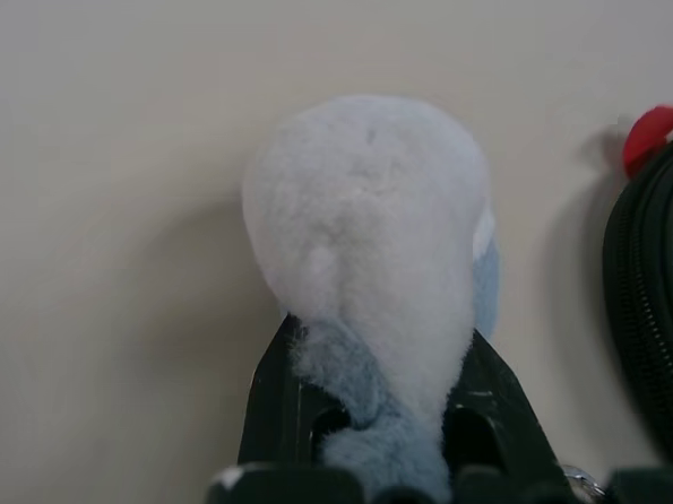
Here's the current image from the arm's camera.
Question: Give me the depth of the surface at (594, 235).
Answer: 158 mm

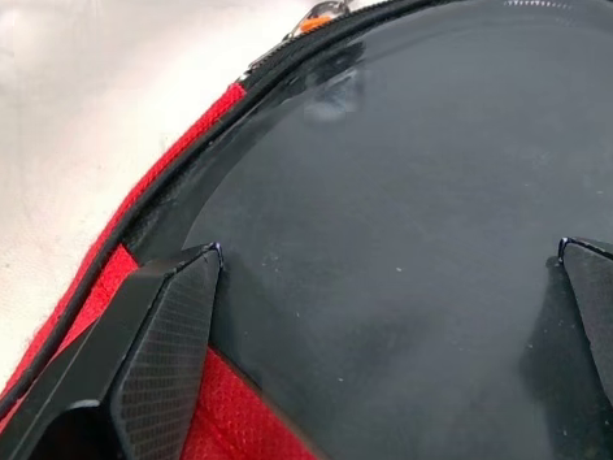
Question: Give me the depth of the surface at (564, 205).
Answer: 110 mm

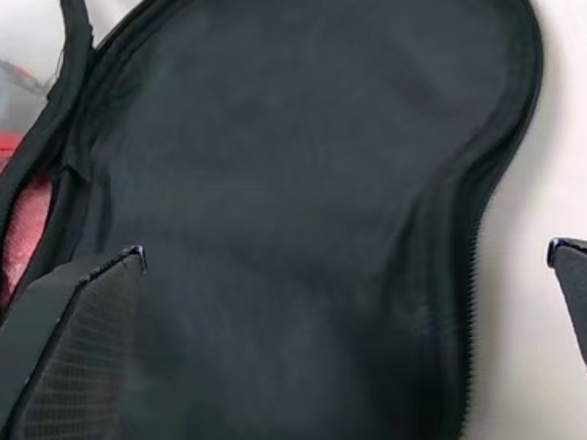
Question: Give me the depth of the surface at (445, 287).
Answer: 167 mm

